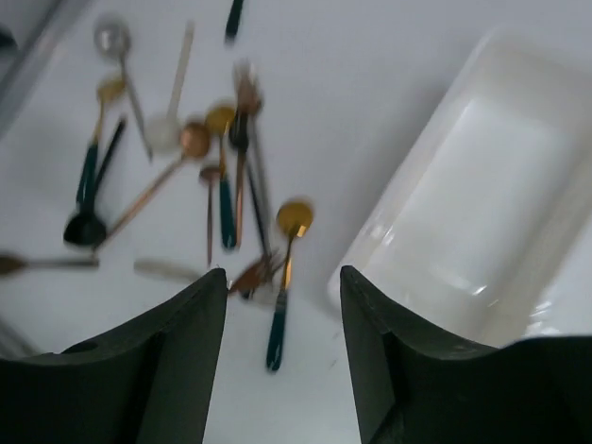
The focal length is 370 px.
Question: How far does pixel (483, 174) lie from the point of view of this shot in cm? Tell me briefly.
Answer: 37.5 centimeters.

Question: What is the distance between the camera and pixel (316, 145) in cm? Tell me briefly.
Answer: Its depth is about 42.1 centimeters.

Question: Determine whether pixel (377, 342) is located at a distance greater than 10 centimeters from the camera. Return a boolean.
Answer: false

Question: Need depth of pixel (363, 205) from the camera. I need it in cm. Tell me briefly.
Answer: Around 39.7 centimeters.

